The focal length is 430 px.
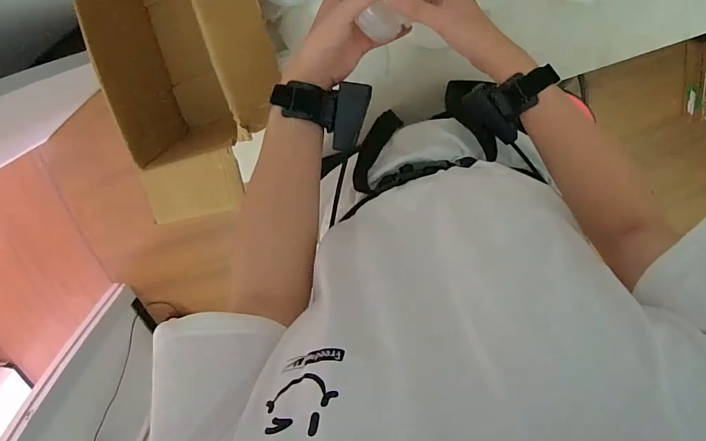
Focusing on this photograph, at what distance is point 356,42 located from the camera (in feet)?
1.392

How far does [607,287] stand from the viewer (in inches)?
9.41

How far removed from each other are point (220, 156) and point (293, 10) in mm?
232

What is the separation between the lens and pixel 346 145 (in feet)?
1.408

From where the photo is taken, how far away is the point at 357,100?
1.374 ft

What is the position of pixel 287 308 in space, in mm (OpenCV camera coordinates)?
(-59, 81, 377)

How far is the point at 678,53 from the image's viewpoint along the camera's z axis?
1.141m

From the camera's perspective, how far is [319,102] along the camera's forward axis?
41.3 cm

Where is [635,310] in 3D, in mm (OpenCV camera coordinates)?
(164, 63, 211)

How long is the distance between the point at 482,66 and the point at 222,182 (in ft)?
1.133

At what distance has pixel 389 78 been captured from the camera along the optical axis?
640mm

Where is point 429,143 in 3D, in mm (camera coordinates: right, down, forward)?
(90, -89, 490)

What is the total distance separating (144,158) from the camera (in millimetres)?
578

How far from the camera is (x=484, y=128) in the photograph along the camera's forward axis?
43.8 cm
